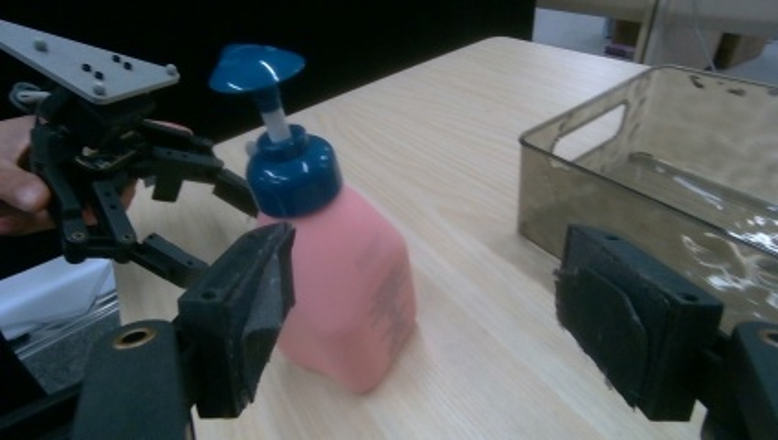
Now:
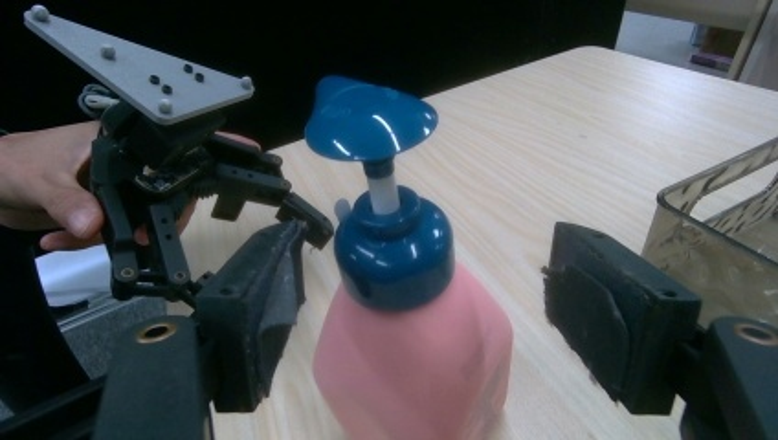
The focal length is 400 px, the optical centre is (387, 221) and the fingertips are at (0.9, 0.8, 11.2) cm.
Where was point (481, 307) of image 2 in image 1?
[368, 218]
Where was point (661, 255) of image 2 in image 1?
[536, 195]
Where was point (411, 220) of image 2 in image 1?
[300, 144]
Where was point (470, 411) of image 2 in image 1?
[370, 302]
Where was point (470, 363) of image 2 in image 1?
[363, 258]
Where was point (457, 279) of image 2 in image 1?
[345, 195]
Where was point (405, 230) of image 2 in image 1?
[296, 153]
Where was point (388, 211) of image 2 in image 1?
[281, 139]
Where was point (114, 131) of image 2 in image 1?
[51, 117]
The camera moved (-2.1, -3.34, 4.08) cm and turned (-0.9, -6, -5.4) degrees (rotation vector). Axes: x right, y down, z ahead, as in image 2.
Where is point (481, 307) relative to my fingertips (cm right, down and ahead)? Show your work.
Same point in image 1: (368, 218)
Lens distortion: small
Corrected for the turn = (368, 218) rotated by (0.9, 6, 5.4) degrees = (411, 212)
Shift in y = 212 - 307 = -95 px
Pixels from centre = 212 - 221 = -9 px
Depth = (focal length · move down - pixels from centre · move ahead) / shift = (400 · (-3.34) - (-9) · 4.08) / (-95) = (-1336 - (-36.72)) / (-95) = -1299.28 / (-95) = 13.7 cm
Right of the camera = (x - centre x) · depth / focal length = (481 - 387) · 13.7 / 400 = 3.2 cm
Down from the camera = (y - centre y) · depth / focal length = (307 - 221) · 13.7 / 400 = 2.9 cm
Offset = (right, down, depth) - fingertips = (3.2, 2.9, 13.7) - (0.9, 0.8, 11.2) = (2.3, 2.1, 2.5) cm
Between the fingers? no
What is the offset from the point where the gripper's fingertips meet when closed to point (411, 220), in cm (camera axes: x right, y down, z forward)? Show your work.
Same point in image 1: (300, 144)
Lens distortion: small
Corrected for the turn = (300, 144) rotated by (0.9, 6, 5.4) degrees = (351, 133)
Shift in y = 133 - 220 = -87 px
Pixels from centre = 133 - 221 = -88 px
Depth = (focal length · move down - pixels from centre · move ahead) / shift = (400 · (-3.34) - (-88) · 4.08) / (-87) = (-1336 - (-359.04)) / (-87) = -976.96 / (-87) = 11.2 cm
Right of the camera = (x - centre x) · depth / focal length = (411 - 387) · 11.2 / 400 = 0.7 cm
Down from the camera = (y - centre y) · depth / focal length = (220 - 221) · 11.2 / 400 = 0.0 cm
Offset = (right, down, depth) - fingertips = (0.7, 0.0, 11.2) - (0.9, 0.8, 11.2) = (-0.2, -0.8, 0.0) cm
Between the fingers? yes
